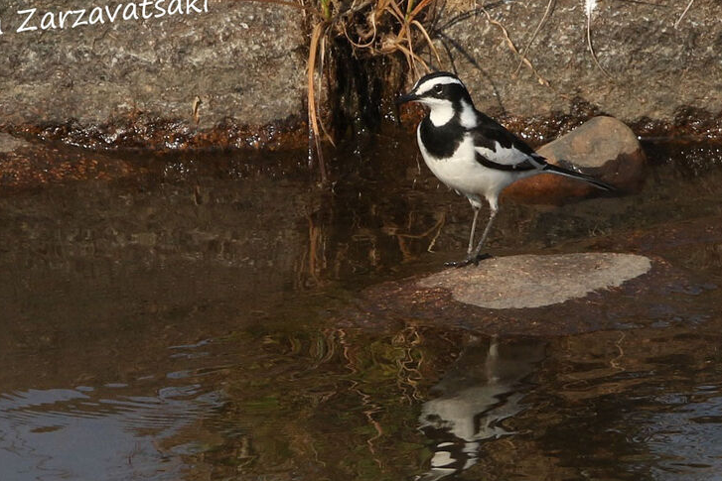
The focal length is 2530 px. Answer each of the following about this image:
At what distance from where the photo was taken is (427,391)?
9.02m

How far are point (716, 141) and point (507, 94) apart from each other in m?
1.28

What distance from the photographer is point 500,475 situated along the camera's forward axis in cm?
772

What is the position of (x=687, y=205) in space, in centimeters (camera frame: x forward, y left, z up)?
(1317, -170, 18)

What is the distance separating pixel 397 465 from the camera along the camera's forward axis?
309 inches

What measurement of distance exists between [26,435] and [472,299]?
2.76 meters

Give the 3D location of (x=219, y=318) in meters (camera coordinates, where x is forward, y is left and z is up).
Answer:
(10.29, 0.57, -0.32)

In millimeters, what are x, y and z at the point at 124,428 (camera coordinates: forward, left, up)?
(8341, 782, -624)

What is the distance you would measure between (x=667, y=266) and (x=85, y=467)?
3843 millimetres

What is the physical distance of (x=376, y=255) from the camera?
39.2 ft

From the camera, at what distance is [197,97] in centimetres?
1477

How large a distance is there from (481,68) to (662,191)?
6.53 feet

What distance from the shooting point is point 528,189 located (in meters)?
13.7

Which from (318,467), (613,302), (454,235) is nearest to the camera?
(318,467)

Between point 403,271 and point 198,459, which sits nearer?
point 198,459

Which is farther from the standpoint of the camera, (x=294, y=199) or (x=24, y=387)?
(x=294, y=199)

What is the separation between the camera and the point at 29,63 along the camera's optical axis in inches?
572

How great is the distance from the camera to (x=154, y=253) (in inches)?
466

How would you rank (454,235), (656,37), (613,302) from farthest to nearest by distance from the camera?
(656,37)
(454,235)
(613,302)

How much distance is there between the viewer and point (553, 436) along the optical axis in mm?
8221

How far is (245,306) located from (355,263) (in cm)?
128

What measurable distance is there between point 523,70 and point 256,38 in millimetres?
1624

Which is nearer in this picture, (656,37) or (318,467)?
(318,467)
